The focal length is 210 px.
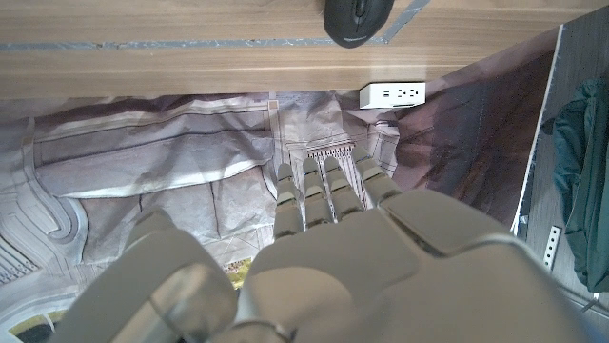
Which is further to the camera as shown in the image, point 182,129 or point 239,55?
point 182,129

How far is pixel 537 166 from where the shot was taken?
1263mm

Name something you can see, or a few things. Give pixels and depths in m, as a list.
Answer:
- mouse [359, 20]: 0.184 m

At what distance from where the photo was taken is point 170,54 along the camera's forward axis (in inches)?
12.00

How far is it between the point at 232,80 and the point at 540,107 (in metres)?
0.657

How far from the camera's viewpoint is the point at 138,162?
1.782 ft

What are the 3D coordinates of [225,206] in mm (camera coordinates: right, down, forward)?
(-202, 75, 583)

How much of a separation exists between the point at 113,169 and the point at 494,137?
956mm

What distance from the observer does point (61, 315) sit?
602 mm

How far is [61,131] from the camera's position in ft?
1.641

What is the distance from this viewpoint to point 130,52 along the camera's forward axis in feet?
0.963

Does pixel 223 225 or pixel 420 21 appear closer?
pixel 420 21

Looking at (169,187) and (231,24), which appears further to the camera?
(169,187)

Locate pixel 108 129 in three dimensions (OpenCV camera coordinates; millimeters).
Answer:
(-460, -104, 511)

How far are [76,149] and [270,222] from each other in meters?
0.486

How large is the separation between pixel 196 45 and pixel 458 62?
1.429 feet

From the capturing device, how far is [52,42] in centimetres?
25.9

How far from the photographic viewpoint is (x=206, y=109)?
563 mm
